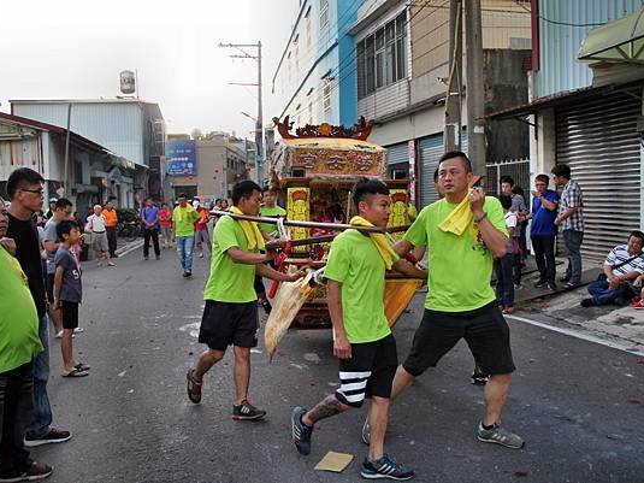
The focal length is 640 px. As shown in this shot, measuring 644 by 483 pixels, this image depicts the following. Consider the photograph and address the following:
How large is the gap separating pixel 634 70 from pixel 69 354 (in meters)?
9.07

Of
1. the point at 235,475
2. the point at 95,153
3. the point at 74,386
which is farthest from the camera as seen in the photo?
the point at 95,153

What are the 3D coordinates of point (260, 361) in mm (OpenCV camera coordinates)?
(-636, 1249, 6673)

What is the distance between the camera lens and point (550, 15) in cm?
1244

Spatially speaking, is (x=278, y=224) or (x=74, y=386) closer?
(x=278, y=224)

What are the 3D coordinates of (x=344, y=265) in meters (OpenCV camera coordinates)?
(0.14, 0.14, 3.86)

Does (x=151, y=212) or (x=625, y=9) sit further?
(x=151, y=212)

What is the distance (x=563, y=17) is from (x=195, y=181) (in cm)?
4421

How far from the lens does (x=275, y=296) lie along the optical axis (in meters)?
6.59

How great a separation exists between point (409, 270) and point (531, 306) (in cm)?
577

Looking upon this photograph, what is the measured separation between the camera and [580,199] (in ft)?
30.9

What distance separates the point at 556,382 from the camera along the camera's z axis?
571 centimetres

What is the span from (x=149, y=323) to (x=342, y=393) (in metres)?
5.52

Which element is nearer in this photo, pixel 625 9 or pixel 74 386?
pixel 74 386

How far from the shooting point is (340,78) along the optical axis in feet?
81.4

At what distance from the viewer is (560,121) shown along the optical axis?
12.6 meters

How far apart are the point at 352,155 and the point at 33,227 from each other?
5.55 m

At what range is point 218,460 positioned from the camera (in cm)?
416

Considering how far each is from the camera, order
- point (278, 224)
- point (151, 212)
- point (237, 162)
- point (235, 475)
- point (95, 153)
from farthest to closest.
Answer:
point (237, 162), point (95, 153), point (151, 212), point (278, 224), point (235, 475)

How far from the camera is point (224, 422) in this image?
16.0ft

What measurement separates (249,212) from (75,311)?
2.32m

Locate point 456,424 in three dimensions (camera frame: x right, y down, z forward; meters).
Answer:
(1.00, 1.35, 4.73)

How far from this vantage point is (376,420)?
388 cm
